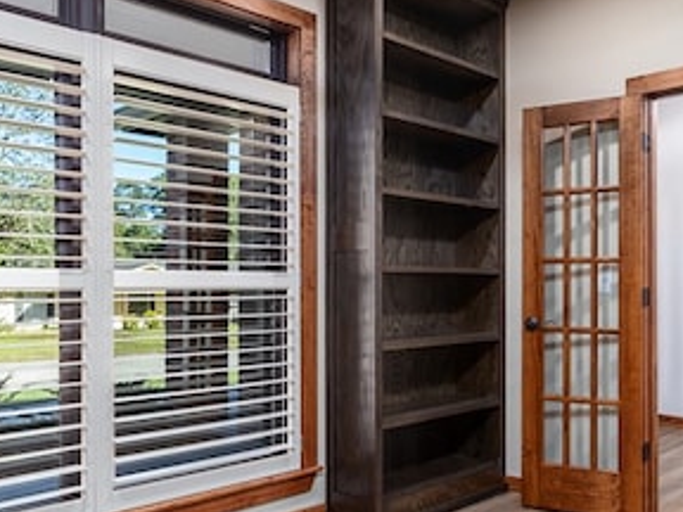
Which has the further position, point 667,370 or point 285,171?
point 667,370

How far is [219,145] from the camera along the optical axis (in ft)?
11.3

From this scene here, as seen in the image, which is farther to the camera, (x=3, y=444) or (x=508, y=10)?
(x=508, y=10)

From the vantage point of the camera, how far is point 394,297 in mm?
3825

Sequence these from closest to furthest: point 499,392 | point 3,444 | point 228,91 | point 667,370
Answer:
point 3,444 < point 228,91 < point 499,392 < point 667,370

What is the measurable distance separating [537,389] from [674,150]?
9.85ft

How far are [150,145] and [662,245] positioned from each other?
4.28m

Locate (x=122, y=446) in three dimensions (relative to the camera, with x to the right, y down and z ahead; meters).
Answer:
(-0.85, 0.77, 2.98)

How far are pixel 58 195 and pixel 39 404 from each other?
30.0 inches

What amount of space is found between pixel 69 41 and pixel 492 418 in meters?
2.75

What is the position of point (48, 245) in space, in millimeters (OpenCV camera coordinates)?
(-1047, -28, 2864)

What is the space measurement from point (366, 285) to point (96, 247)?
115cm

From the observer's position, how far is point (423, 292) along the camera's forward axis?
13.0ft

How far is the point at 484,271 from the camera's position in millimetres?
3841

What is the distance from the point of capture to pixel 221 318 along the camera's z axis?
10.6 feet

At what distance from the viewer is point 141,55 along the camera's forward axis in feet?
10.1

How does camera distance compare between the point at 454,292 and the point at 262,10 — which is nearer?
the point at 262,10

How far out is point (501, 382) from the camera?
393 centimetres

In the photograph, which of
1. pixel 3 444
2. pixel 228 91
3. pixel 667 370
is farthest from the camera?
pixel 667 370

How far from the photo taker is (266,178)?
3.35m

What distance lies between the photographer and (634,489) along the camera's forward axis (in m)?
3.18

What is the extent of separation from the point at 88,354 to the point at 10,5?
51.1 inches

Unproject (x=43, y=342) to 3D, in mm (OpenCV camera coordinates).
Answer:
(-1045, 325, 2788)
